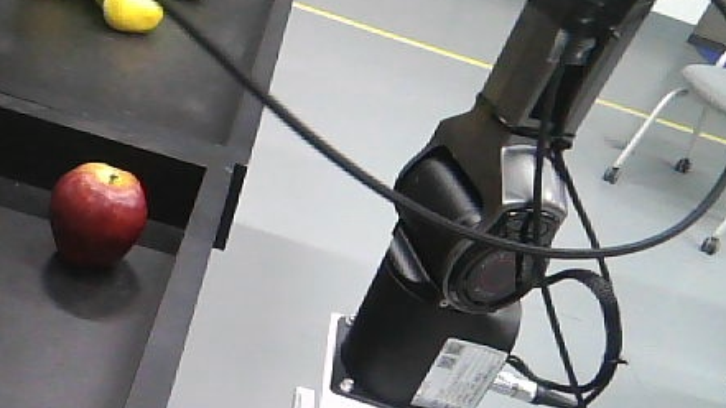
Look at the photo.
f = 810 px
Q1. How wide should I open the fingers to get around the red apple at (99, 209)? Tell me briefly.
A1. Side to side, the width of the red apple at (99, 209) is about 7.5 centimetres.

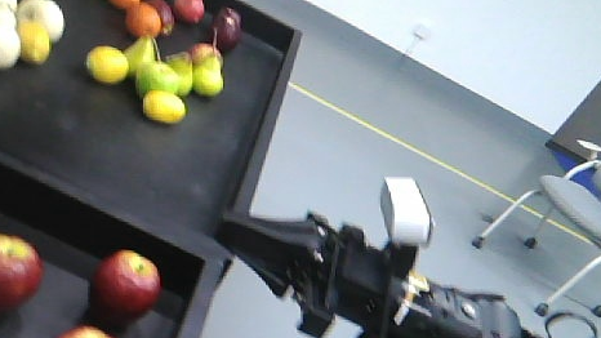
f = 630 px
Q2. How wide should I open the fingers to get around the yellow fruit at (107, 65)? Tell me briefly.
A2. Side to side, the width of the yellow fruit at (107, 65) is about 7.4 centimetres.

